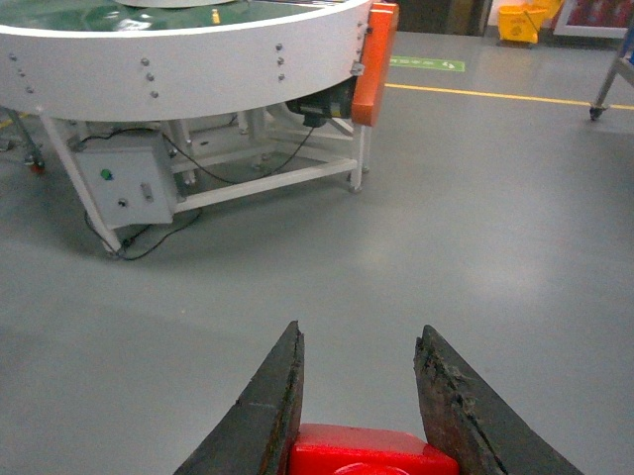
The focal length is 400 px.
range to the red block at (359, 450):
7.8cm
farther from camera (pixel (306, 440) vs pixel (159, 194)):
pixel (159, 194)
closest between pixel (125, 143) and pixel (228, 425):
pixel (228, 425)
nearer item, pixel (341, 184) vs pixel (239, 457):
pixel (239, 457)
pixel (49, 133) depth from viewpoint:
122.3cm
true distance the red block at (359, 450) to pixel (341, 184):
195.4cm
